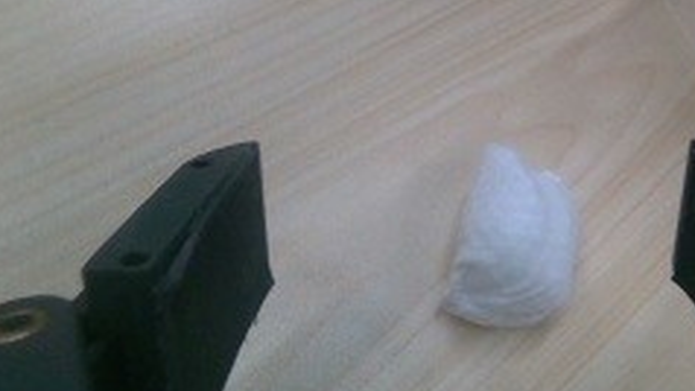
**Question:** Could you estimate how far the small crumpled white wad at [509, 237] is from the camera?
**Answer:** 14 cm

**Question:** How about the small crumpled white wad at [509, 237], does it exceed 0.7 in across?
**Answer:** yes

